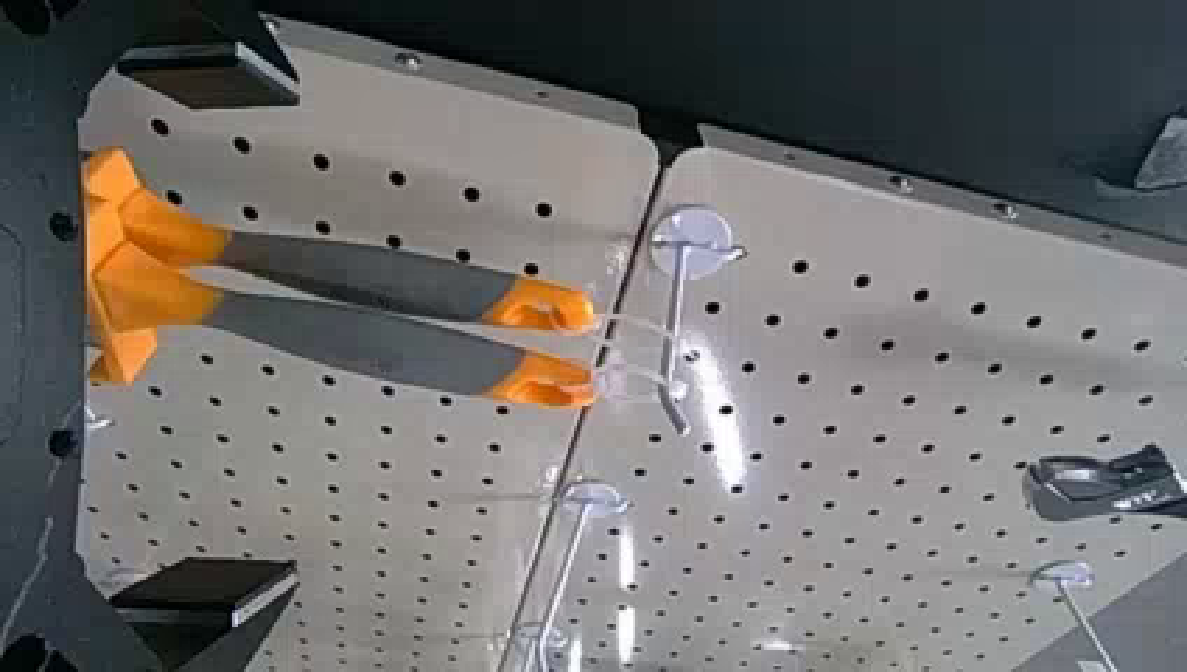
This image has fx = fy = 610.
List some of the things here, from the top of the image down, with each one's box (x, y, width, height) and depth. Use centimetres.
white pegboard: [78, 20, 580, 652]; 37.1 cm
white pegboard: [563, 129, 624, 543]; 30.0 cm
metal pegboard hook: [649, 207, 98, 230]; 24.8 cm
gray plastic object: [218, 232, 300, 90]; 18.1 cm
metal pegboard hook: [84, 403, 31, 31]; 31.9 cm
black gray tool: [1022, 445, 165, 76]; 20.6 cm
metal pegboard hook: [526, 482, 104, 190]; 35.3 cm
metal pegboard hook: [1030, 560, 87, 112]; 39.9 cm
metal pegboard hook: [512, 622, 56, 50]; 46.6 cm

